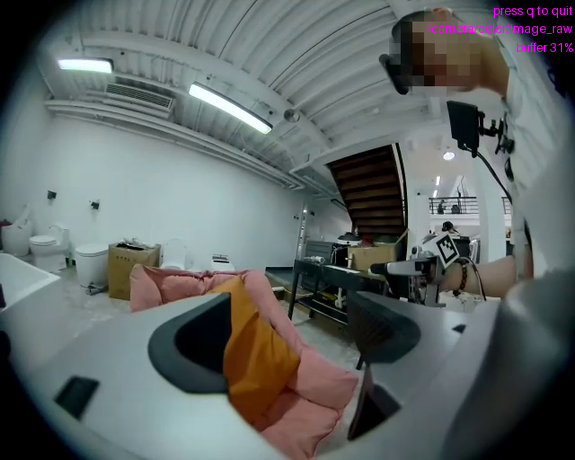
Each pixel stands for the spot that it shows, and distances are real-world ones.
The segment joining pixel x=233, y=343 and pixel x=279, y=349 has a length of 0.6 ft.
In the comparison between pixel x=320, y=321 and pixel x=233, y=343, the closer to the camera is pixel x=233, y=343.
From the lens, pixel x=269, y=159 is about 9.5 ft away.
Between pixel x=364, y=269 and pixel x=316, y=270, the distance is 2.0 ft.
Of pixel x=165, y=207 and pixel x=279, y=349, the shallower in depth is pixel x=279, y=349.
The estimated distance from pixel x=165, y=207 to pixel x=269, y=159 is 7.7 ft.
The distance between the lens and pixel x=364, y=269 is 4.8 ft.
